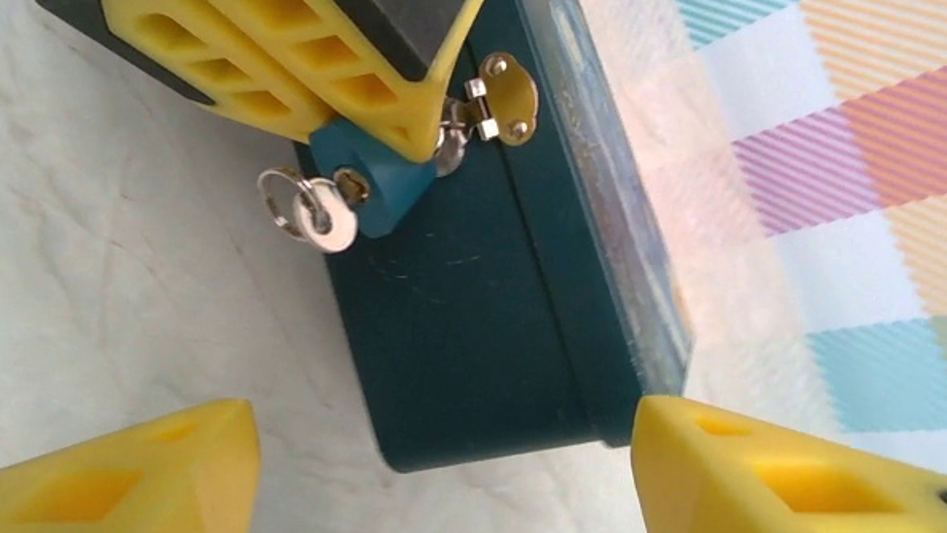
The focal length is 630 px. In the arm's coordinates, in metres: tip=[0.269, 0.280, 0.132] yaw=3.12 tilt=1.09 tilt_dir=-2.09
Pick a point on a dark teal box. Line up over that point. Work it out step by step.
Dark teal box: pixel (475, 291)
Where the gripper would land: (156, 457)
Error right in the image ≈ 0.036 m
Error up in the image ≈ 0.034 m
Image right, in the arm's axes = (cos(yaw), sin(yaw)) = (cos(3.12), sin(3.12)) = (-1.000, 0.022)
Image up, in the arm's axes = (-sin(yaw), cos(yaw)) = (-0.022, -1.000)
Move = error right · image right + error up · image up = 0.036 · (-1.000, 0.022) + 0.034 · (-0.022, -1.000) = (-0.037, -0.033) m
Goal = tip + move = (0.269, 0.280) + (-0.037, -0.033) = (0.232, 0.247) m
Distance to move = √((-0.037)² + (-0.033)²) = 0.050 m
Lined up before the move (within 0.02 m)? 0.050 ≥ 0.02, so no
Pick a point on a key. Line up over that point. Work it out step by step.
Key: pixel (326, 217)
Where the gripper would land: (156, 457)
Error right in the image ≈ -0.011 m, ignoring height (the point only appears right of the landing spot because of the viewpoint)
Error up in the image ≈ 0.037 m
Image right, in the arm's axes = (cos(yaw), sin(yaw)) = (cos(3.12), sin(3.12)) = (-1.000, 0.022)
Image up, in the arm's axes = (-sin(yaw), cos(yaw)) = (-0.022, -1.000)
Move = error right · image right + error up · image up = -0.011 · (-1.000, 0.022) + 0.037 · (-0.022, -1.000) = (0.010, -0.037) m
Goal = tip + move = (0.269, 0.280) + (0.010, -0.037) = (0.279, 0.243) m
Distance to move = √(0.010² + (-0.037)²) = 0.038 m
Lined up before the move (within 0.02 m)? 0.038 ≥ 0.02, so no
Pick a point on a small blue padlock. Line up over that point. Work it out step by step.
Small blue padlock: pixel (382, 171)
Where the gripper would land: (156, 457)
Error right in the image ≈ -0.002 m
Error up in the image ≈ 0.048 m
Image right, in the arm's axes = (cos(yaw), sin(yaw)) = (cos(3.12), sin(3.12)) = (-1.000, 0.022)
Image up, in the arm's axes = (-sin(yaw), cos(yaw)) = (-0.022, -1.000)
Move = error right · image right + error up · image up = -0.002 · (-1.000, 0.022) + 0.048 · (-0.022, -1.000) = (0.001, -0.048) m
Goal = tip + move = (0.269, 0.280) + (0.001, -0.048) = (0.270, 0.232) m
Distance to move = √(0.001² + (-0.048)²) = 0.048 m
Lined up before the move (within 0.02 m)? 0.048 ≥ 0.02, so no
